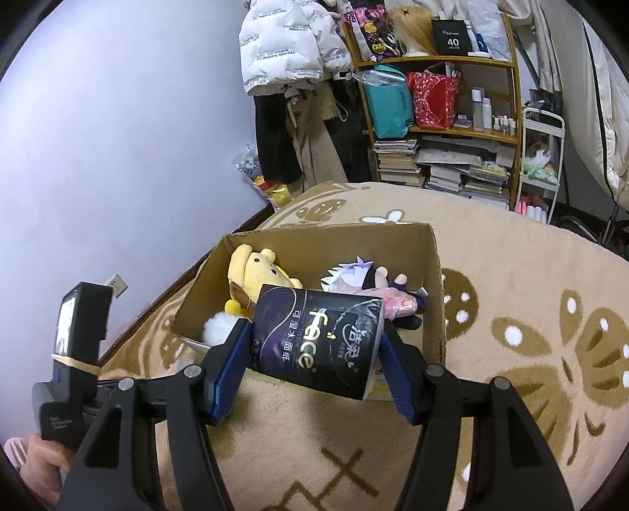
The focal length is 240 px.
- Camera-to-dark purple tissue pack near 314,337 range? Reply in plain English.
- That's 100 millimetres.
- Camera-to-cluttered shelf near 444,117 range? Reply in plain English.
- That's 754 millimetres.
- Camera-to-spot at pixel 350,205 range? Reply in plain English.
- That's 491 millimetres.
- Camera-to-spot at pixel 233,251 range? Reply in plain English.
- That's 302 millimetres.
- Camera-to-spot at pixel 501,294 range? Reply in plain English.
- That's 246 millimetres.
